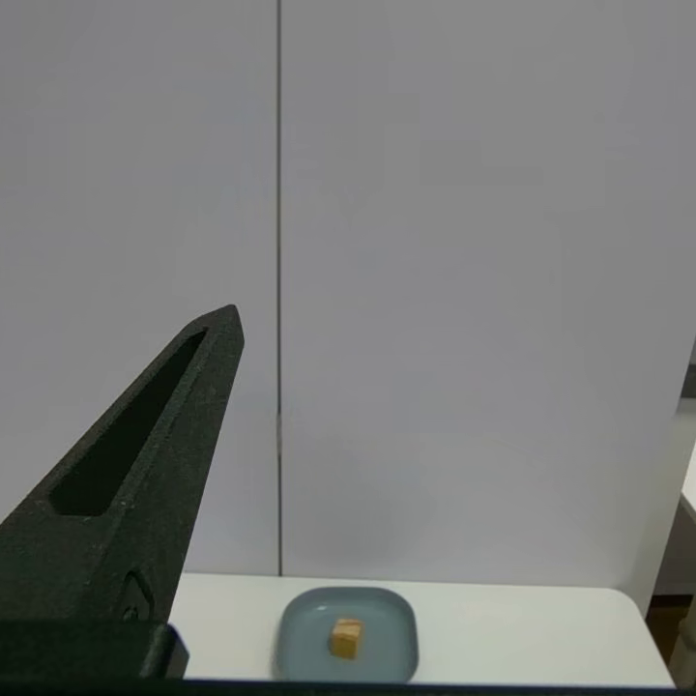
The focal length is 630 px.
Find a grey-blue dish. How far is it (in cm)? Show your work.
Position in the image: (387, 660)
Edge pixels: (277, 635), (417, 635)
Size in pixels = 417 - 277 = 140 px
Actual size ~ 13.8 cm
Depth = focal length * actual size / size in pixels = 630 * 13.8 / 140 = 62.1 cm
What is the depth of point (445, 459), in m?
0.651
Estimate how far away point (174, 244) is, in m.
0.550
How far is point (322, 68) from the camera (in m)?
0.498
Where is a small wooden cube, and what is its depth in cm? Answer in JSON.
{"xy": [348, 626], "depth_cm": 61.2}
